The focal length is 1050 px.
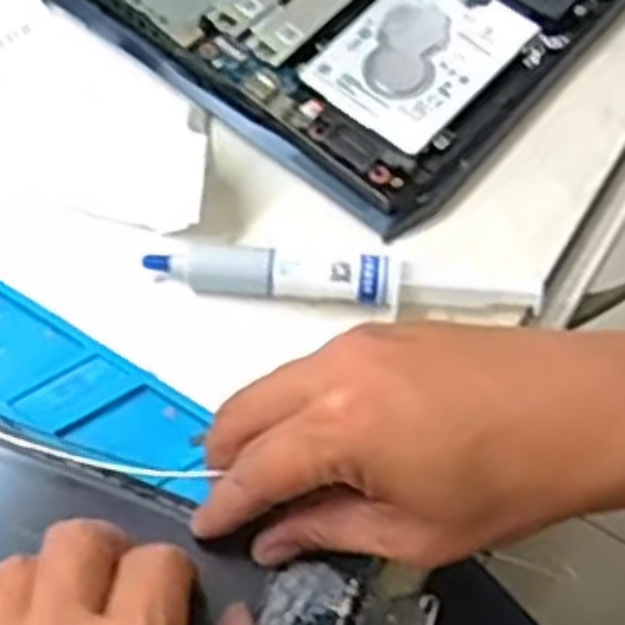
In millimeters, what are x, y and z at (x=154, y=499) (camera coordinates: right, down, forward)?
(-62, 73, 413)

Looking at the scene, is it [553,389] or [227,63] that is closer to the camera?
[553,389]

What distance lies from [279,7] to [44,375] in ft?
0.700

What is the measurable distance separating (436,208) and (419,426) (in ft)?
0.570

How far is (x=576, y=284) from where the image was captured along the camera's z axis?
49.5 cm

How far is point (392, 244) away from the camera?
1.571ft

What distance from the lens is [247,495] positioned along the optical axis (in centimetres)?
36.5

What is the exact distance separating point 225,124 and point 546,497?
0.253 meters

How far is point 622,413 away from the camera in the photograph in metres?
0.341

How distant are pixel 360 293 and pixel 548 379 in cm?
12.5

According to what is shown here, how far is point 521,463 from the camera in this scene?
1.100ft

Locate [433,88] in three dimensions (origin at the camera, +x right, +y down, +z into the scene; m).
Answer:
(0.056, -0.104, 0.489)

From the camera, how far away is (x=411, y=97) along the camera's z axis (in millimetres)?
488

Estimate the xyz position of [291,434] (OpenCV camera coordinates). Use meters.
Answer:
(-0.007, 0.039, 0.344)

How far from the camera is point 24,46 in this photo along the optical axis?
21.24 inches

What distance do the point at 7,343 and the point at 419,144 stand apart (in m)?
0.204

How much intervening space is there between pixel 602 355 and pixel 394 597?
116mm

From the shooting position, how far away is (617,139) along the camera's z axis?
515mm

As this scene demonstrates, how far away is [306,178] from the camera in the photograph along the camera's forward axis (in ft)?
1.620
